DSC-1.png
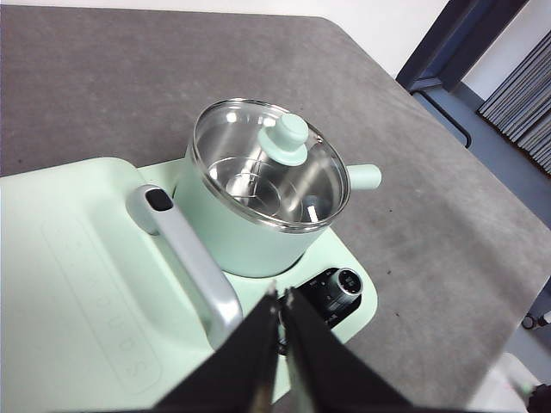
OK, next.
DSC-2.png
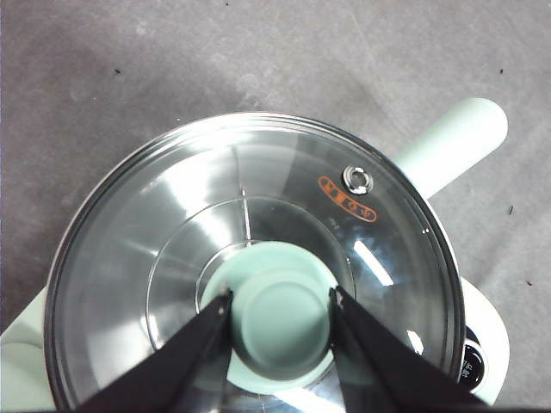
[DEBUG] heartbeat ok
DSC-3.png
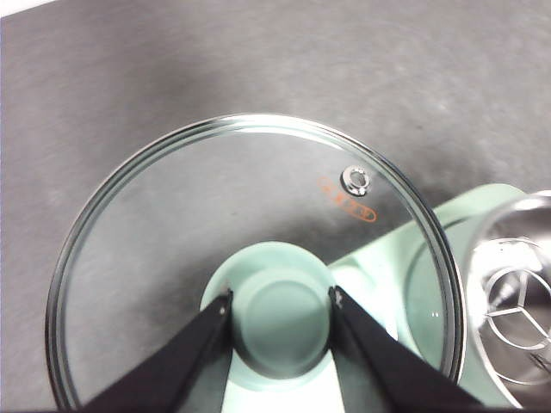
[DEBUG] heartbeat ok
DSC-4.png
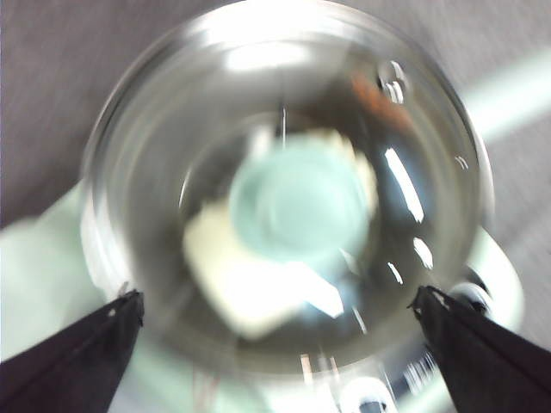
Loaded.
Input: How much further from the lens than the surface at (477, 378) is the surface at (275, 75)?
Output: 75 mm
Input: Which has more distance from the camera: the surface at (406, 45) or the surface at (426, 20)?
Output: the surface at (426, 20)
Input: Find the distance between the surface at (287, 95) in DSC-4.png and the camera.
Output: 175 mm
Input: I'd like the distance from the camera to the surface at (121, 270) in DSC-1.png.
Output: 297 mm
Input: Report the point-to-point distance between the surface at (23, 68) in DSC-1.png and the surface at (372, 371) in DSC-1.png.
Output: 582 mm
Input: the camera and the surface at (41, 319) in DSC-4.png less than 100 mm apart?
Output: no
